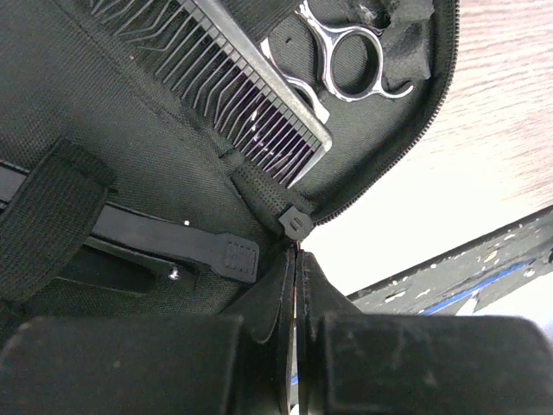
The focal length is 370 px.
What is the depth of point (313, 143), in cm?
13.0
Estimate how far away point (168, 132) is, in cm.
11.7
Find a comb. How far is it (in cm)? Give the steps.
Position in the image: (199, 55)
Edge pixels: (183, 101), (246, 37)
Size in the image = √((246 - 183)² + (101 - 37)²) = 90 px
True size ≈ 2.7 cm
Distance from the camera = focal length × true size / size in the image = 370 × 2.7 / 90 = 11.1 cm
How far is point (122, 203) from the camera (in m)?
0.119
